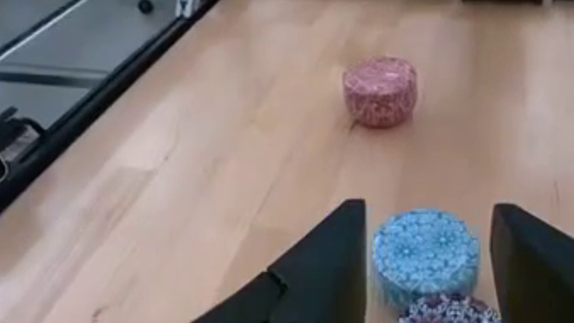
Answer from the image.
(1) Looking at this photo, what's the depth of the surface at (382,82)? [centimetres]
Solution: 44.0 cm.
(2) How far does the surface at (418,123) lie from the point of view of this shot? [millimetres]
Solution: 458 mm.
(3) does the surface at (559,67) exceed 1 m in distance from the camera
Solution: Nope.
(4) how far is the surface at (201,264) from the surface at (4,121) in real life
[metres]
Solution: 0.205 m.
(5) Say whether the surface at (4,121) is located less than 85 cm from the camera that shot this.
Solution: Yep.
